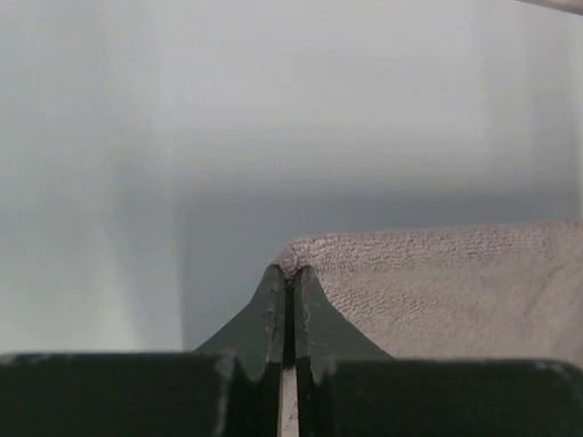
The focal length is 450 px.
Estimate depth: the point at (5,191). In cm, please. 19.1
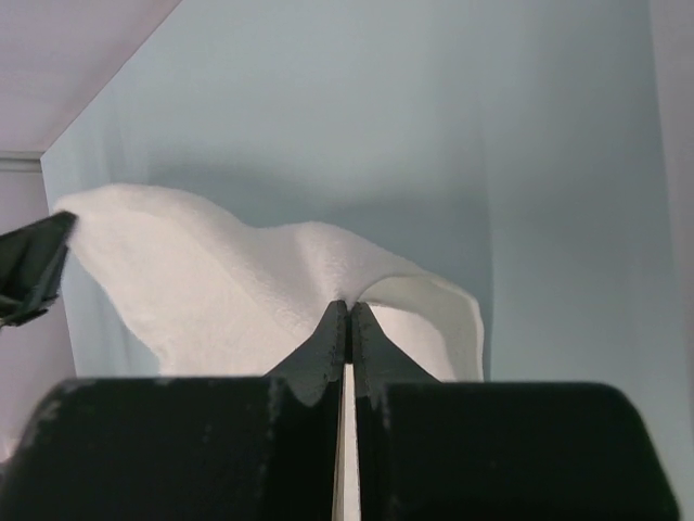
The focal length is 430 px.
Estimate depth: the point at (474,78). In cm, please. 17.4
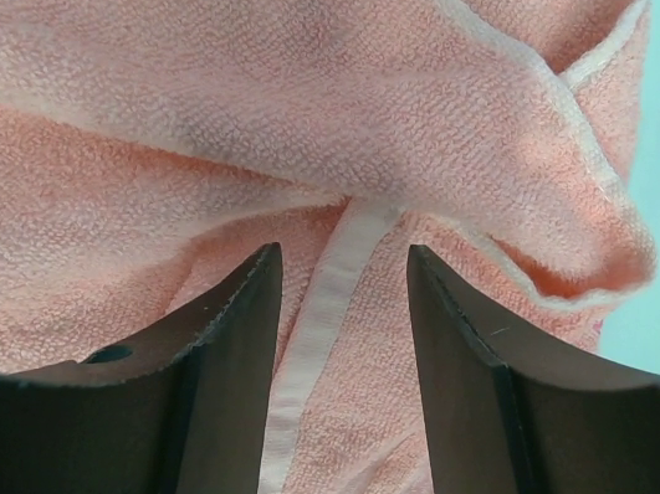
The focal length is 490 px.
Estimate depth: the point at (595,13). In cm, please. 16.4
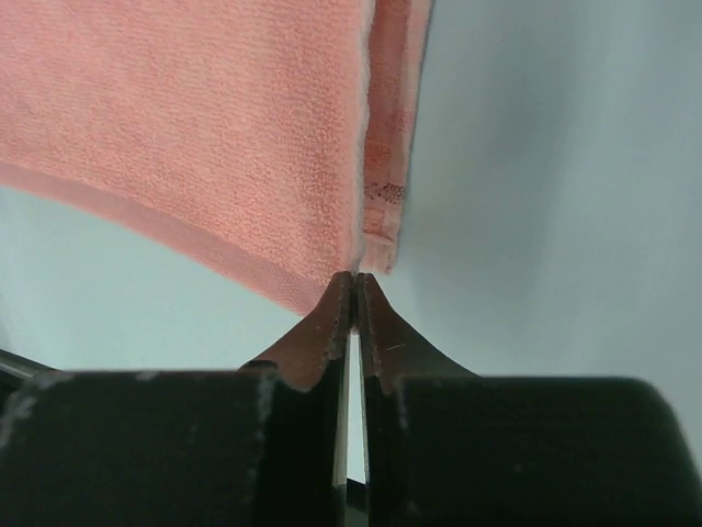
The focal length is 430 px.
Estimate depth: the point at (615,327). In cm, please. 14.5
